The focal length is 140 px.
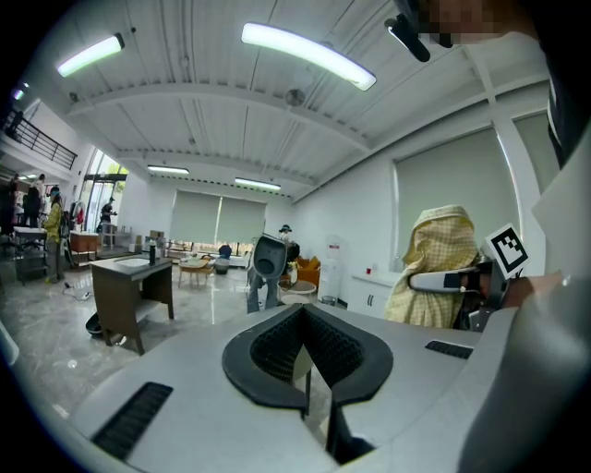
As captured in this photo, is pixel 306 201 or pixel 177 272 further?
pixel 306 201

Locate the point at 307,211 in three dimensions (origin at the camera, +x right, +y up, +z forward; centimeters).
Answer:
(29.4, 75.4, 418.6)

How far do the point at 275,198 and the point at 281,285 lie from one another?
394.0 cm

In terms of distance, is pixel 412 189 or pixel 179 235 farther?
pixel 179 235

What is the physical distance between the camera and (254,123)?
1.858 m

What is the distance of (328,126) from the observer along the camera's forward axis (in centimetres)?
161.4

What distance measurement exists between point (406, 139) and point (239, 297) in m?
3.797

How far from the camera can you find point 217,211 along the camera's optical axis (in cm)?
461.6

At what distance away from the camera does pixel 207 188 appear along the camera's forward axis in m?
4.395

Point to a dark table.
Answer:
(138, 286)

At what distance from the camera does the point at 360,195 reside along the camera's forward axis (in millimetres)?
2364

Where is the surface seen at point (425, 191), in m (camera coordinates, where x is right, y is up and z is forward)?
(1.738, 0.606, 1.475)

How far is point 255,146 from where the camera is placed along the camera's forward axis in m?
2.482

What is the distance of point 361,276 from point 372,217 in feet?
3.416

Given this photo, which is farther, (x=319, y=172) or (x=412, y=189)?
(x=319, y=172)

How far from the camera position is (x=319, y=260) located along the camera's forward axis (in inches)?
131.25

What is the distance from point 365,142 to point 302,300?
2.684 metres

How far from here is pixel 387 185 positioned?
186.1 cm
